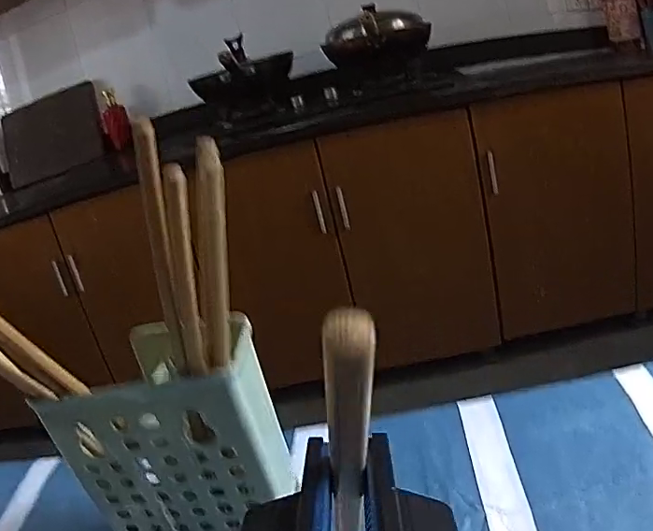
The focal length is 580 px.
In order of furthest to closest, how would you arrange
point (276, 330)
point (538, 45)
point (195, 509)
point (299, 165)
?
point (538, 45) > point (276, 330) > point (299, 165) > point (195, 509)

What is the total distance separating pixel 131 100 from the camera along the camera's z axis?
1.941m

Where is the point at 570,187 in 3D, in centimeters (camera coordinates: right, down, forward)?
(63.0, -21.1, 139.9)

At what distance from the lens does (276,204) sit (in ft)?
4.779

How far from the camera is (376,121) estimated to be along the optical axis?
1.377m

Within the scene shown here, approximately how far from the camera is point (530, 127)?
4.444 ft

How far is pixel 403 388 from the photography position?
1.590 meters

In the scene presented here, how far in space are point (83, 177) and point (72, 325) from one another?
0.451 meters

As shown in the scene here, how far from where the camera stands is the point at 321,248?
1494 millimetres

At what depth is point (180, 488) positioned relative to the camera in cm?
31.8

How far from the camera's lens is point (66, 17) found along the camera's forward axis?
1.843m

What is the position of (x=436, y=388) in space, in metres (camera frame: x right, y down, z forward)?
(0.304, 0.338, 1.551)

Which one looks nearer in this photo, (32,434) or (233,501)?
(233,501)

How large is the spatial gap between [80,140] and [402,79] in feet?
3.763

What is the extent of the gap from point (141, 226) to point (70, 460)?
124.0 centimetres

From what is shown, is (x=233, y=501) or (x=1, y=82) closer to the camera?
(x=233, y=501)

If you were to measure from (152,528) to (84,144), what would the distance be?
6.090ft
